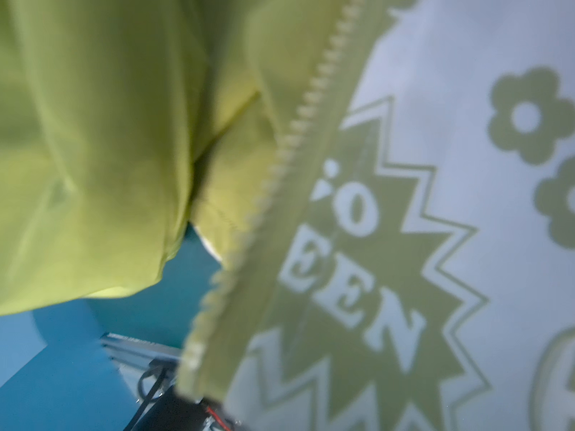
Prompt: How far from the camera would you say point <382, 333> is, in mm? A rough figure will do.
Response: 71 millimetres.

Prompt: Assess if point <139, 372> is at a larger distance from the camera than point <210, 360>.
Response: Yes.

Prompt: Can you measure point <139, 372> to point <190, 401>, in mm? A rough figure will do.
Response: 507 millimetres.

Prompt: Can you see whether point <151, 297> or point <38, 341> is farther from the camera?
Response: Point <38, 341>.

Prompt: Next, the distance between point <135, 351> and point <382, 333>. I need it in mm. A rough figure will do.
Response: 489 millimetres.

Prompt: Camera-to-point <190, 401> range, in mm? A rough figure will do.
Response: 71 millimetres.

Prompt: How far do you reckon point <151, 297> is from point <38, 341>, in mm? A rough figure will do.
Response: 319 millimetres.

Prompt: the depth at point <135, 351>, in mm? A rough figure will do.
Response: 436 millimetres.

